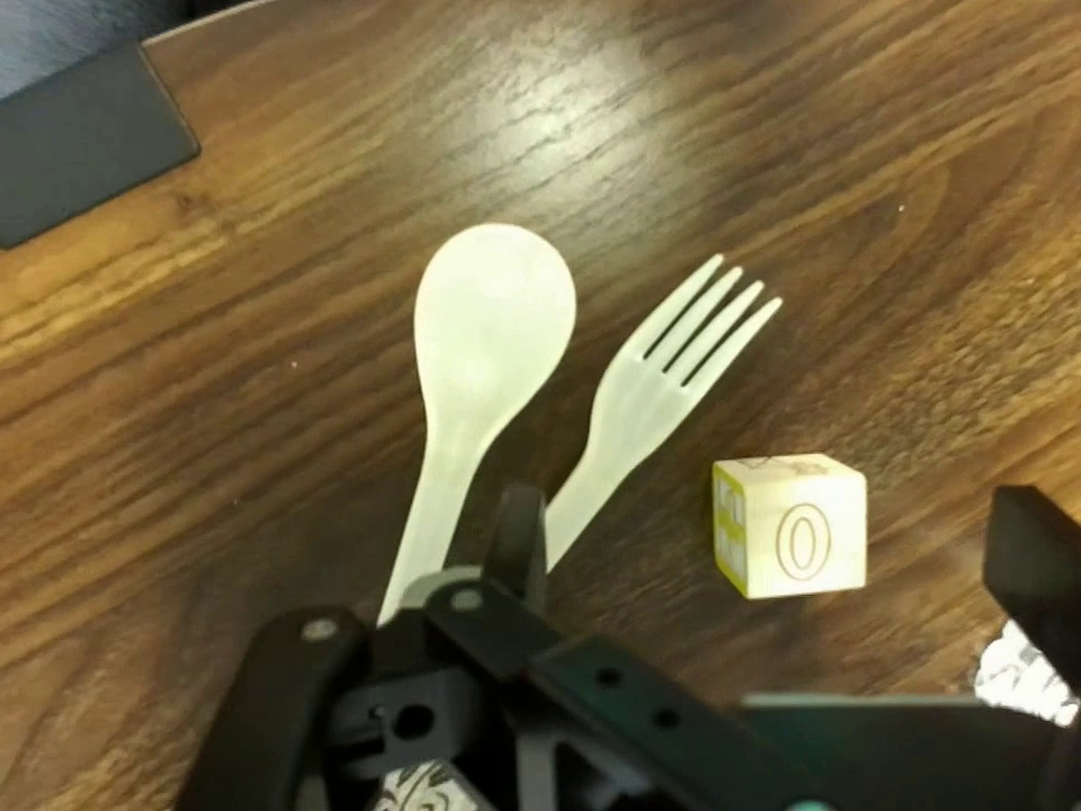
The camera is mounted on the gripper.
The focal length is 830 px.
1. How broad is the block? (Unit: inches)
~1.6 inches
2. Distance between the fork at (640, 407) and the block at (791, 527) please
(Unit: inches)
~1.9 inches
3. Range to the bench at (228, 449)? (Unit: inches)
~8.0 inches
